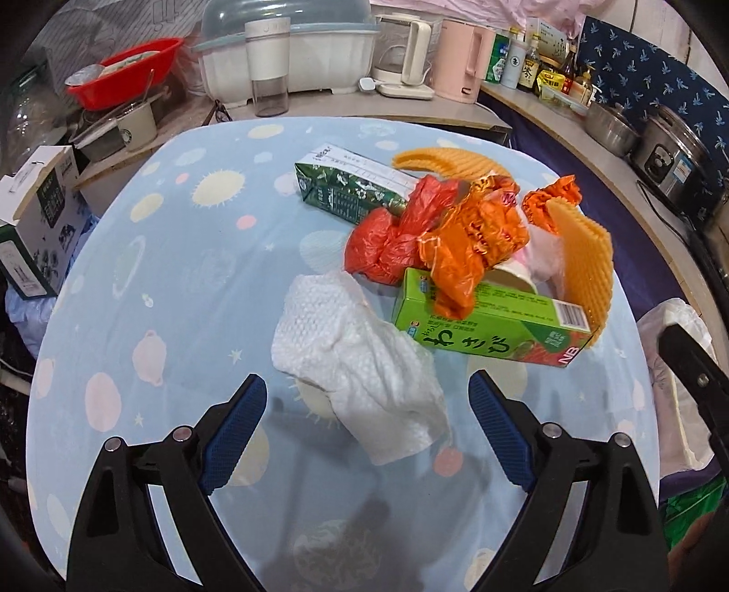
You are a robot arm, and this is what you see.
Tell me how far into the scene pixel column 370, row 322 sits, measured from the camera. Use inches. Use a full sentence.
The camera's distance to pixel column 370, row 322 comes out to 6.0 inches.
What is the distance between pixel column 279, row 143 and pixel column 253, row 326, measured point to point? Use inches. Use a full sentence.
A straight line from pixel column 279, row 143 to pixel column 253, row 326 would be 10.1 inches long.
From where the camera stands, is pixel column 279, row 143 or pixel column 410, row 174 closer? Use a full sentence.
Of the two, pixel column 279, row 143 and pixel column 410, row 174, the one nearest the camera is pixel column 410, row 174.
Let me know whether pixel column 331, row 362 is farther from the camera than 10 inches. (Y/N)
N
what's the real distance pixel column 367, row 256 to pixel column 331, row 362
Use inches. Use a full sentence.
The actual distance between pixel column 367, row 256 and pixel column 331, row 362 is close to 2.8 inches.
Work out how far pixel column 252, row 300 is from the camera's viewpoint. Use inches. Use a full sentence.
The range from the camera to pixel column 252, row 300 is 7.5 inches.
